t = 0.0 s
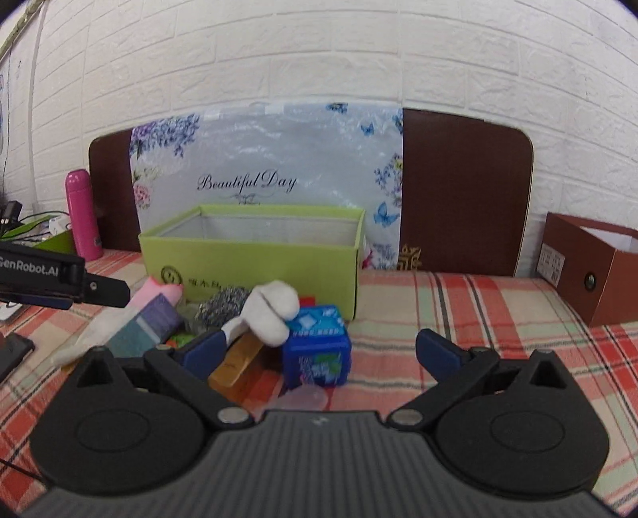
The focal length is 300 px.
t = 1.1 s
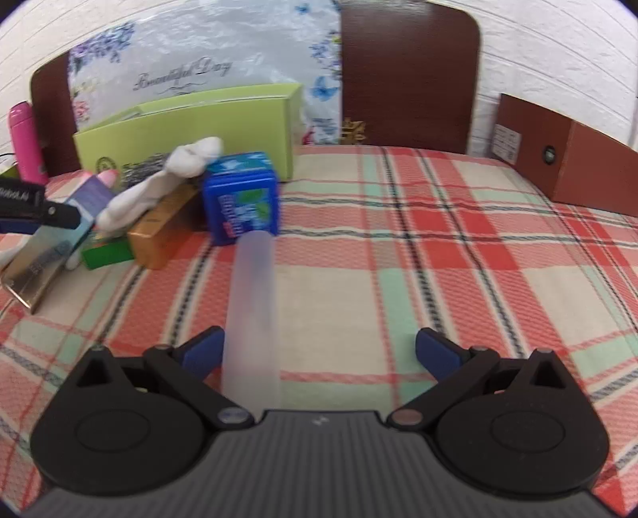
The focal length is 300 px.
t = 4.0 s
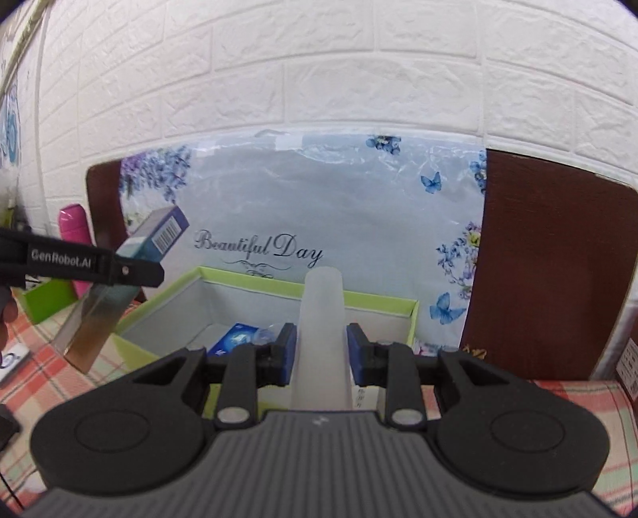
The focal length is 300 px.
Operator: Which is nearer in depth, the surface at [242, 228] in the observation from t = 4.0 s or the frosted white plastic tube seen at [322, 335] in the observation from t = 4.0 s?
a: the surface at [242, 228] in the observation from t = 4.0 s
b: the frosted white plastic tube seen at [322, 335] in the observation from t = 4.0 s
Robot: b
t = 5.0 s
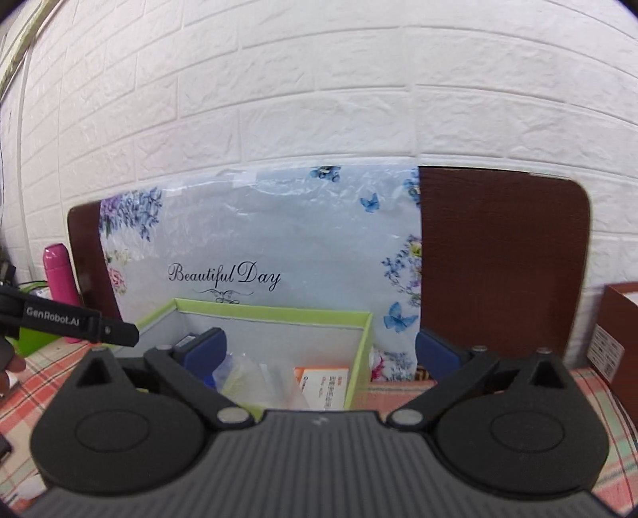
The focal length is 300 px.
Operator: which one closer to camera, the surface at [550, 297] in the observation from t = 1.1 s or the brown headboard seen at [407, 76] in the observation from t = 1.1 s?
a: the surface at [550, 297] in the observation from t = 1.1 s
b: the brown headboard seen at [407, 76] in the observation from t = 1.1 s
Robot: a
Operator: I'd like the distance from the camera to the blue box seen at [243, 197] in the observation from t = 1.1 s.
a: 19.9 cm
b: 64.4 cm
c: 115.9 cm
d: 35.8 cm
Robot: a
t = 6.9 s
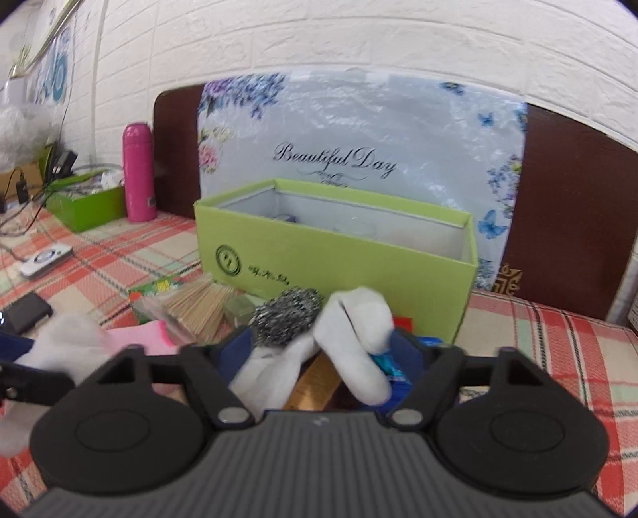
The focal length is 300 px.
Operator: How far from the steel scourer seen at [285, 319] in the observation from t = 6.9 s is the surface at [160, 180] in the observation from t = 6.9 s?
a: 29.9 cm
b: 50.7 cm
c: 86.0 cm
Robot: b
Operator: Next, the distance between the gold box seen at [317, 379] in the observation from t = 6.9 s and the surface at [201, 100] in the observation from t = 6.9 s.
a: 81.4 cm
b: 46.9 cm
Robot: b
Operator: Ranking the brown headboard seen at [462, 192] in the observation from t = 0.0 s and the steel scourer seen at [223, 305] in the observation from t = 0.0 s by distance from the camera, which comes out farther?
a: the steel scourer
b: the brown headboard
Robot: b
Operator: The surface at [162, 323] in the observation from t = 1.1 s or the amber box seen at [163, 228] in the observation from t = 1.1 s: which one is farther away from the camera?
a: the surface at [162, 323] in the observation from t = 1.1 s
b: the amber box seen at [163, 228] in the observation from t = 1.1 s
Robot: b
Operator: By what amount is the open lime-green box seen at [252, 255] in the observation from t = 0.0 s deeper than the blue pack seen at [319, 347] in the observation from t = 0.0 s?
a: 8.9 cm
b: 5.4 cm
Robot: a
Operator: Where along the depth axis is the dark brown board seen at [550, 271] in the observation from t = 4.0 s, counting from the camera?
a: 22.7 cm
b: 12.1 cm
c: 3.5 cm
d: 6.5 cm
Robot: a
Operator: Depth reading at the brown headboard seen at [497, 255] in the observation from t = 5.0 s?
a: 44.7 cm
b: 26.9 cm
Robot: b
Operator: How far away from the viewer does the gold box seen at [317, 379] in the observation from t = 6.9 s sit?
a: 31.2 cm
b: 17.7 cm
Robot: b
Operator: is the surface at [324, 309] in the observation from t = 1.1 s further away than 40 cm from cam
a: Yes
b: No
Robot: b
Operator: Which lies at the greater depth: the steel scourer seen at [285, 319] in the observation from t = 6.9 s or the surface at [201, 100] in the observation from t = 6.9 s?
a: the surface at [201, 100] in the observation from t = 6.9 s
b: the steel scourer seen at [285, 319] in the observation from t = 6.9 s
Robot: a
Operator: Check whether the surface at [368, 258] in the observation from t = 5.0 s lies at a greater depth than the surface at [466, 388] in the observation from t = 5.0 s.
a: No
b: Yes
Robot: b
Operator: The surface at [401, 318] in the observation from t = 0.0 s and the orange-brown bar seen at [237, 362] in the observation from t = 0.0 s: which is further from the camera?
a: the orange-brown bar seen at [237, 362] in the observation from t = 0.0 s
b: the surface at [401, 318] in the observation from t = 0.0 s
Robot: b
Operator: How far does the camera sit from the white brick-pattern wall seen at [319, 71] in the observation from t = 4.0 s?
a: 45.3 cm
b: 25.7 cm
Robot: b
